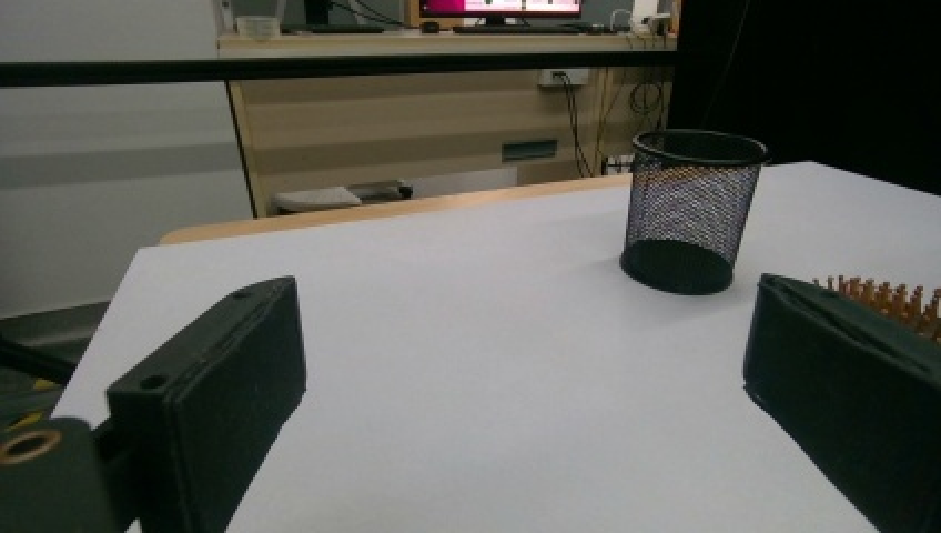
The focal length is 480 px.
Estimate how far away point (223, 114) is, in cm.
123.8
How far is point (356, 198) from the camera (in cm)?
203.2
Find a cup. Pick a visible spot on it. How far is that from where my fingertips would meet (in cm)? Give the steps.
Where the fingertips would meet: pixel (515, 294), depth ≈ 11.2 cm
Cup: pixel (693, 167), depth ≈ 30.1 cm
Ahead = object depth − fingertip depth = 30.1 − 11.2 = 18.9 cm
Right of the fingertips ≈ 13.0 cm
Down from the fingertips ≈ -6.8 cm
Straight-line distance = √(ahead² + right² + down²) = √(18.9² + 13.0² + (-6.8)²) = 23.9 cm
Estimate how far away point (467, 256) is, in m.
0.395
